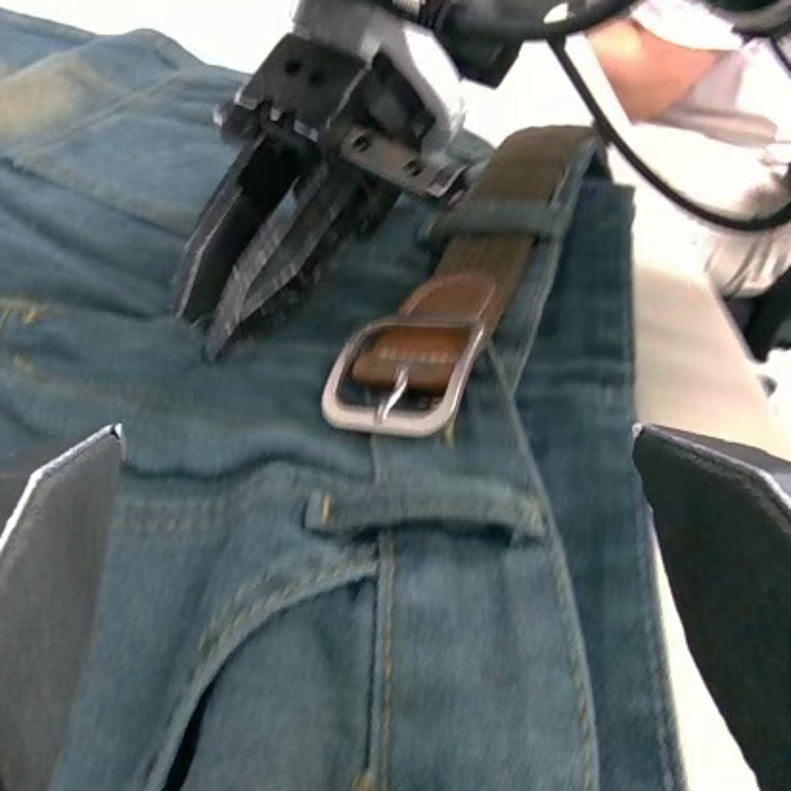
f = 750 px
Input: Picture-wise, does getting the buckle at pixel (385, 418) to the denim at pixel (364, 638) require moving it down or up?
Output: Down
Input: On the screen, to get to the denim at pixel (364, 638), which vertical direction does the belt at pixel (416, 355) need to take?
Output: Down
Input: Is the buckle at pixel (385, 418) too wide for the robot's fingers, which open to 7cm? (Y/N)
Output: N
